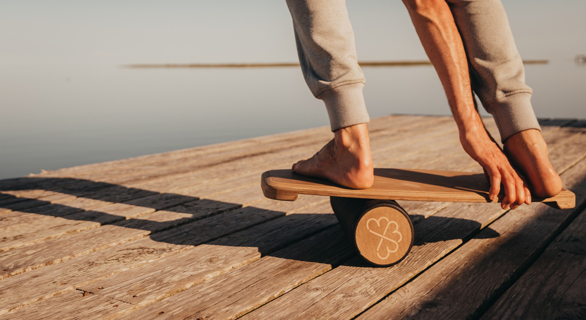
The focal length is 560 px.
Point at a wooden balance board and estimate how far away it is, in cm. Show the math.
Location: (381, 208)
Edge pixels: (266, 196), (573, 201)
Span in pixels = sqrt((573 - 266)^2 + (201 - 196)^2) = 307 px
True span ≈ 71.3 cm
Distance from the camera = focal length * true span / span in pixels = 560 * 71.3 / 307 = 130.1 cm
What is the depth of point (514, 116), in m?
1.359
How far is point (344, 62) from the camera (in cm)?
129.0
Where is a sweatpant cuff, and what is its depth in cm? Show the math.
Location: (514, 115)
Edge pixels: (494, 117), (534, 112)
Span in pixels = sqrt((534 - 494)^2 + (117 - 112)^2) = 40 px
True span ≈ 9.9 cm
Distance from the camera = focal length * true span / span in pixels = 560 * 9.9 / 40 = 138.6 cm
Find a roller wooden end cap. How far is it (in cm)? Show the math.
Location: (384, 236)
Edge pixels: (366, 259), (402, 212)
Span in pixels = sqrt((402 - 366)^2 + (259 - 212)^2) = 59 px
True span ≈ 13.6 cm
Distance from the camera = focal length * true span / span in pixels = 560 * 13.6 / 59 = 129.1 cm
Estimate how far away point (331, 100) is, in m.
1.307
